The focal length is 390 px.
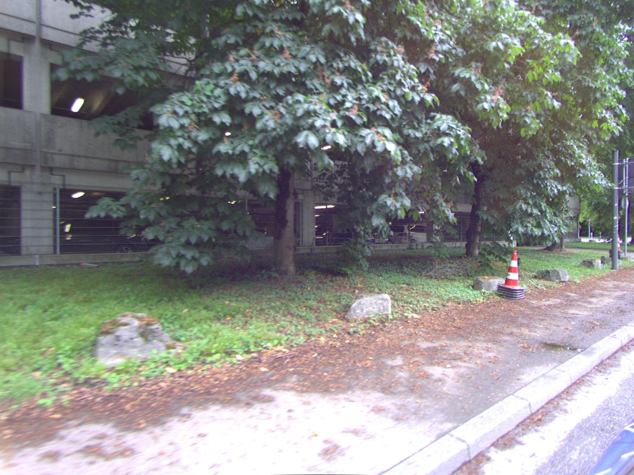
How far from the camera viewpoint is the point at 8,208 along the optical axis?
8.83 metres

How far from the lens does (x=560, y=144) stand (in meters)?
9.85

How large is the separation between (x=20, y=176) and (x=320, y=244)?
8905 mm

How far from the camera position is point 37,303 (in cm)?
522

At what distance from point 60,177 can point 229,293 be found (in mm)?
6072

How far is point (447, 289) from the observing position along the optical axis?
8.26m

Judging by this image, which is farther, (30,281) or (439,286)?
(439,286)

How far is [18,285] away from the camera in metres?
6.14

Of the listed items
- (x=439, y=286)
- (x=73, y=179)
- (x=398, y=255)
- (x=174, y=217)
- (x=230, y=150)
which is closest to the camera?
(x=230, y=150)

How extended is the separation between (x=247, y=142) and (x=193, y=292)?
282 centimetres

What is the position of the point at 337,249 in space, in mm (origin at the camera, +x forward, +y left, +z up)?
(9157, -487, -264)

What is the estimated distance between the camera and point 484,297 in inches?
300

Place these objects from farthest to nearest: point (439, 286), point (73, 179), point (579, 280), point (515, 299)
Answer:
point (579, 280), point (73, 179), point (439, 286), point (515, 299)

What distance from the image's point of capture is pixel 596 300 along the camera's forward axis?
7757mm

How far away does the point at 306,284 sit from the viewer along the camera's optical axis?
7.40 metres

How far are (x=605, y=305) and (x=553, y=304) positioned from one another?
3.15 feet

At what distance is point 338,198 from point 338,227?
1.68ft

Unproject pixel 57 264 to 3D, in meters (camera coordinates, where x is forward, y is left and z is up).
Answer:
(9.27, 6.06, -0.60)

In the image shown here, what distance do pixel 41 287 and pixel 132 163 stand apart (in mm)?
2270

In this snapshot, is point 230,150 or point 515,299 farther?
point 515,299

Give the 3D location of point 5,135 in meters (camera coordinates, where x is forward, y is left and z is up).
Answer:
(8.71, 6.85, 2.15)

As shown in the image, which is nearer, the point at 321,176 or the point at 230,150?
the point at 230,150

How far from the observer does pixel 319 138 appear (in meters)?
3.91
